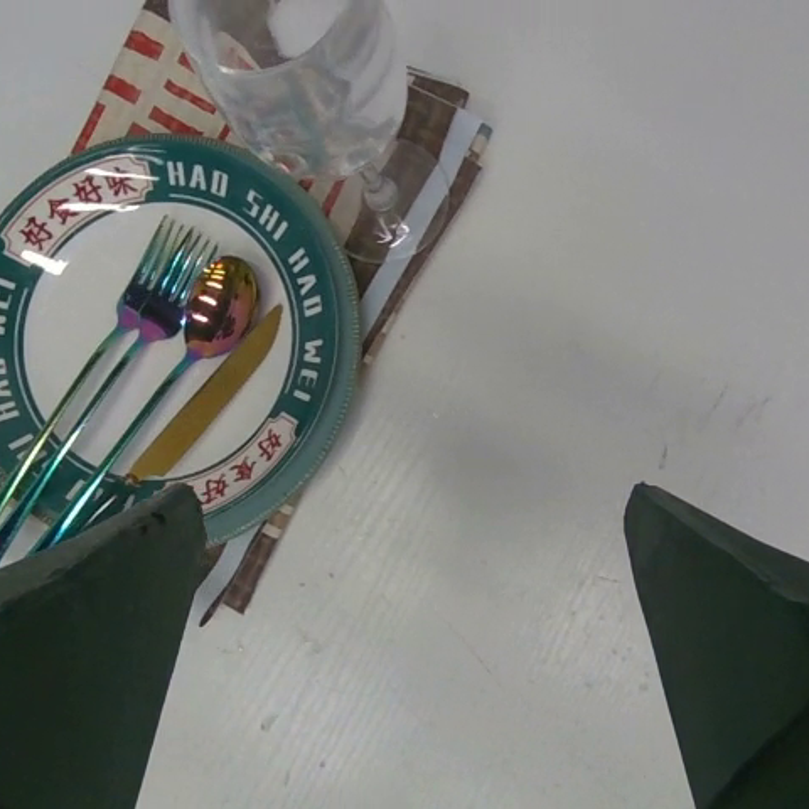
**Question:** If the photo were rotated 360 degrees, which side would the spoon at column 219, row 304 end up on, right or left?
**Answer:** left

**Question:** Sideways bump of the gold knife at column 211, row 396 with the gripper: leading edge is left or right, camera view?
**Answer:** left

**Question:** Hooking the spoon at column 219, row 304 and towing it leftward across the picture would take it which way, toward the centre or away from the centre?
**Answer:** away from the centre

